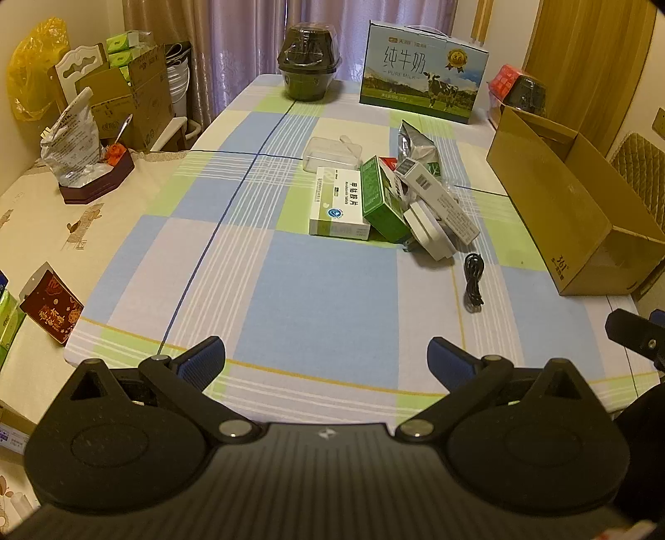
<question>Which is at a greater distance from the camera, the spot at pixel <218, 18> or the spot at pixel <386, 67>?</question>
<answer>the spot at pixel <218, 18></answer>
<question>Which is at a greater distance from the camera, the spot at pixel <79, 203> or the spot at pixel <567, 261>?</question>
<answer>the spot at pixel <79, 203></answer>
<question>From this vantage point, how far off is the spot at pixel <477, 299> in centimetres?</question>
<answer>approx. 31.3 centimetres</answer>
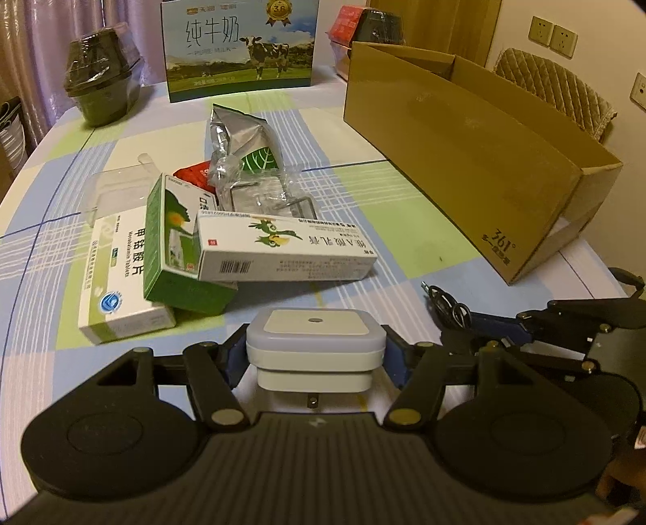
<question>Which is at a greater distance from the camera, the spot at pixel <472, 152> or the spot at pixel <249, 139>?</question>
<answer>the spot at pixel <249, 139></answer>
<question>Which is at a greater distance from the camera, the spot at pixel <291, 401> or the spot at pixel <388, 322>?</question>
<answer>the spot at pixel <388, 322></answer>
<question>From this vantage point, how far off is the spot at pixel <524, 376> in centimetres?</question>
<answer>approx. 7.1 centimetres</answer>
